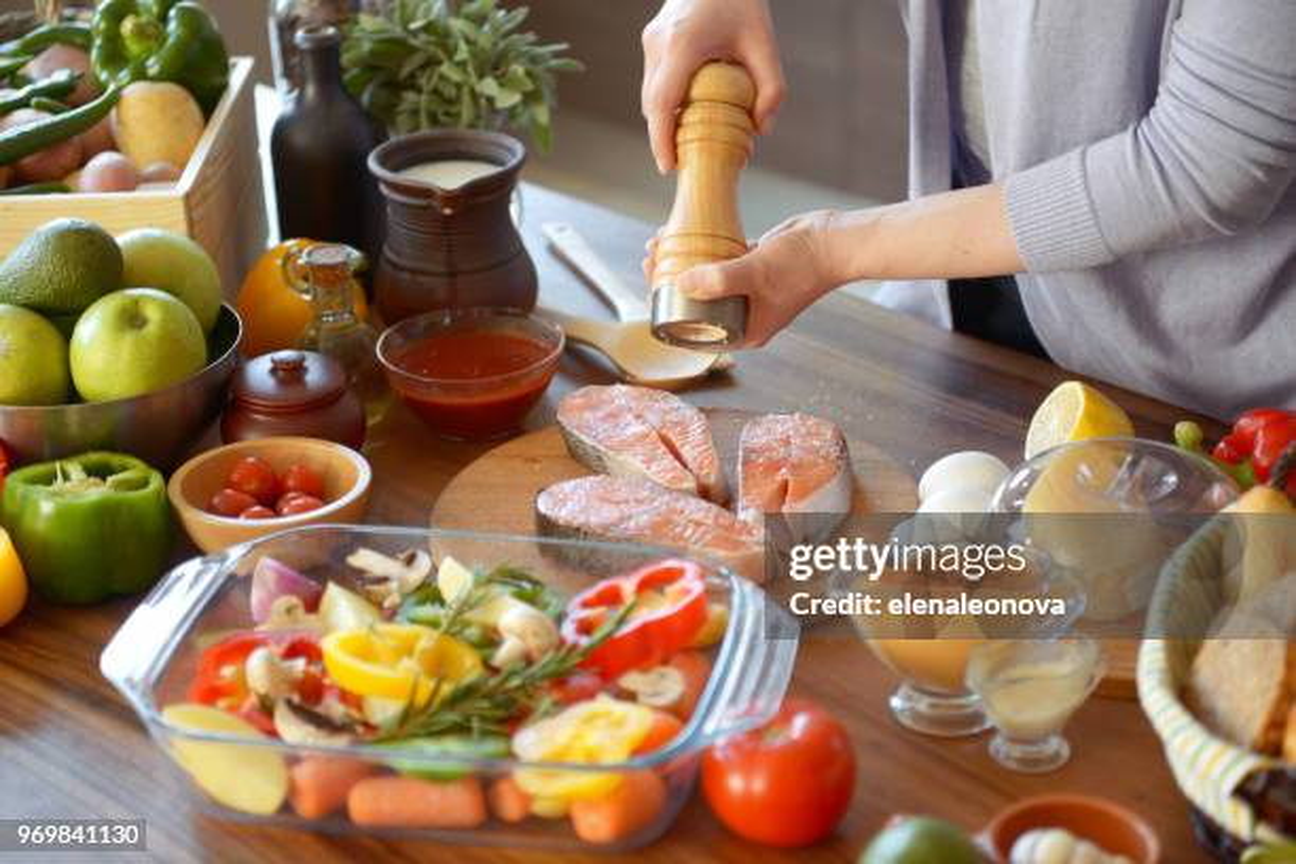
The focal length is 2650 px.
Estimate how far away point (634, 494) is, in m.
1.577
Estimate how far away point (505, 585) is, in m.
1.411
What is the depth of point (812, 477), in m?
1.583
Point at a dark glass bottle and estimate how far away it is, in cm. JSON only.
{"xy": [327, 153], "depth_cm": 186.4}
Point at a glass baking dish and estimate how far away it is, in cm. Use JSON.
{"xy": [558, 564], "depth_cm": 144.0}
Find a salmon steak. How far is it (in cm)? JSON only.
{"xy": [649, 519], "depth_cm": 155.0}
